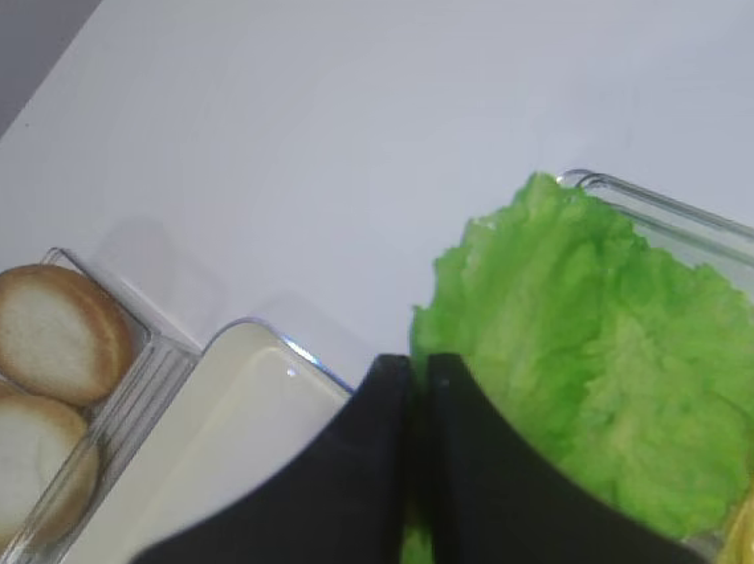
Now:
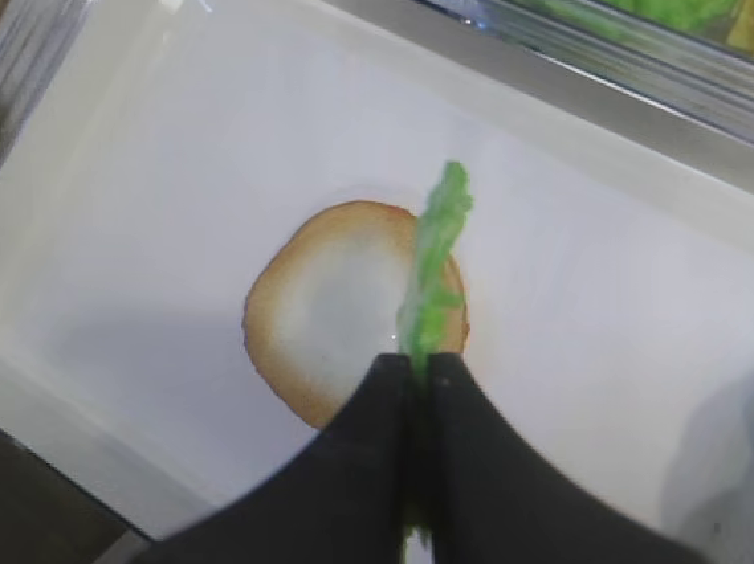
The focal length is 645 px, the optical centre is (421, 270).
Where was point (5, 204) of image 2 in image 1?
[83, 563]
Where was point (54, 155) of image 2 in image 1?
[129, 519]
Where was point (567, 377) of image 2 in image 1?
out of view
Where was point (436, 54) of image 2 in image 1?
hidden
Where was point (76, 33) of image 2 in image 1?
[156, 423]
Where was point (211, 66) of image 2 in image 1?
[259, 454]
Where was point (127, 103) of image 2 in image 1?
[192, 477]
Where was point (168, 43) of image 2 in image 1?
[233, 424]
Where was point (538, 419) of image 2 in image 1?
out of view
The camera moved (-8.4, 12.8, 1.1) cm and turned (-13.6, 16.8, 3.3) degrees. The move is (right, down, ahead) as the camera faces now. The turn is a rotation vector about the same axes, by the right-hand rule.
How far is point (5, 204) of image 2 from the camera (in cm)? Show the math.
Match in image 1: (83, 563)
Lens distortion: small
With the camera's turn undone = (83, 563) rotated by (13.6, -16.8, -3.3) degrees = (-146, 462)
Shift in y = 462 - 204 = 258 px
Pixels from centre = 462 - 270 = 192 px
Depth = (focal length * move down - pixels from centre * move ahead) / shift = (645 * 12.8 - 192 * 1.1) / 258 = (8256 - 211.2) / 258 = 8044.8 / 258 = 31.2 cm
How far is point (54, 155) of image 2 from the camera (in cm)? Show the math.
Match in image 1: (129, 519)
Lens distortion: small
With the camera's turn undone = (129, 519) rotated by (13.6, -16.8, -3.3) degrees = (-95, 409)
Shift in y = 409 - 155 = 254 px
Pixels from centre = 409 - 270 = 139 px
Depth = (focal length * move down - pixels from centre * move ahead) / shift = (645 * 12.8 - 139 * 1.1) / 254 = (8256 - 152.9) / 254 = 8103.1 / 254 = 31.9 cm
